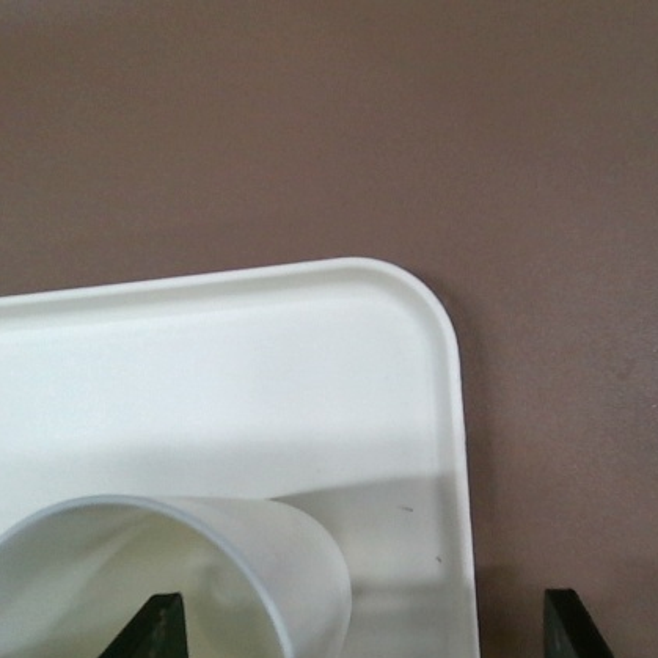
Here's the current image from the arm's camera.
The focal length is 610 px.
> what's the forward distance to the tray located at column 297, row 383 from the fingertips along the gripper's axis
1.6 in
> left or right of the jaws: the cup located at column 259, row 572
Left
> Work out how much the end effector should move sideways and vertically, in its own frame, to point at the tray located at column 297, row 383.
0.9 in left, 2.1 in up
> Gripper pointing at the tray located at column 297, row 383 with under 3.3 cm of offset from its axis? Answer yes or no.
No
